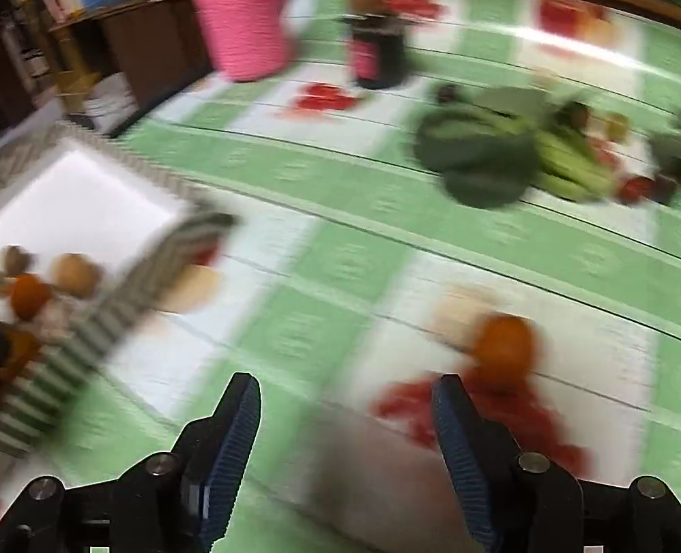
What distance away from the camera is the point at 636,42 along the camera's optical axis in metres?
0.289

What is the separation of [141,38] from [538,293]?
1570mm

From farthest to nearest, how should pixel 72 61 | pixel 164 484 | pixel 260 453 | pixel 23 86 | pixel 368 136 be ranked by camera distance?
1. pixel 23 86
2. pixel 72 61
3. pixel 368 136
4. pixel 260 453
5. pixel 164 484

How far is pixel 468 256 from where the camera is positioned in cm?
21.3

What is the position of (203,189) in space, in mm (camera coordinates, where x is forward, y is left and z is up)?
(277, 96, 61)

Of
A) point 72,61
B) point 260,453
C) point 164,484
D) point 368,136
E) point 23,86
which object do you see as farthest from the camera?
point 23,86

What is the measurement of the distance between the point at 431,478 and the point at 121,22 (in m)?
1.661

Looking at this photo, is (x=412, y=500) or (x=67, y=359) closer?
(x=412, y=500)

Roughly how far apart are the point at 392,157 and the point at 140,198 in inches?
6.93

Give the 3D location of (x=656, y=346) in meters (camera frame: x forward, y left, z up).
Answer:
(0.163, -0.156, -0.035)

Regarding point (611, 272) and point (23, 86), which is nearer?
point (611, 272)

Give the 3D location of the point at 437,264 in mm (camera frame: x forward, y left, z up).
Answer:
(212, -50, 6)

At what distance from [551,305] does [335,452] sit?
123 millimetres

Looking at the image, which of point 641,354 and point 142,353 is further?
point 142,353

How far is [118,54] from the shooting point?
131.3cm

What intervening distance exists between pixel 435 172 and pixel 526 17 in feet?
0.831

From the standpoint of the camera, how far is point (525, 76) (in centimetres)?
34.0

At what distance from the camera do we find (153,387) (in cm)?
18.6

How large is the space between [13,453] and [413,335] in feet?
0.714

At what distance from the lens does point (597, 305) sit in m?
0.183

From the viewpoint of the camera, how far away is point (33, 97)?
289.8cm

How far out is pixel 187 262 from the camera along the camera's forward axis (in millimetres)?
226

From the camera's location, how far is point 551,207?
0.747ft
